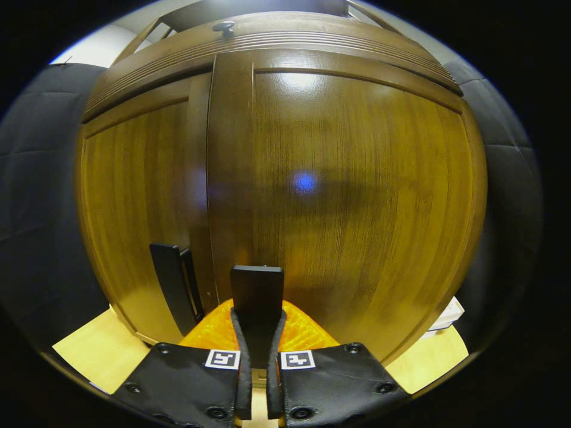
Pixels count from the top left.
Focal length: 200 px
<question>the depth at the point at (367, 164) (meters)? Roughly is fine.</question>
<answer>~0.14 meters</answer>
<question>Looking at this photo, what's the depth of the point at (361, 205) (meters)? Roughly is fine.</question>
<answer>~0.15 meters</answer>
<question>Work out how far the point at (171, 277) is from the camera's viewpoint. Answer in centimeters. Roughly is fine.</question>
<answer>~14 centimeters</answer>
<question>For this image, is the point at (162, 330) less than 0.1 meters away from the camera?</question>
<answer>no</answer>
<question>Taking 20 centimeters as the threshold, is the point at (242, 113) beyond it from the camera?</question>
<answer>no</answer>
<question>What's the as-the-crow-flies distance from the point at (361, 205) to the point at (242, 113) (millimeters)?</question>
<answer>~127 millimeters</answer>
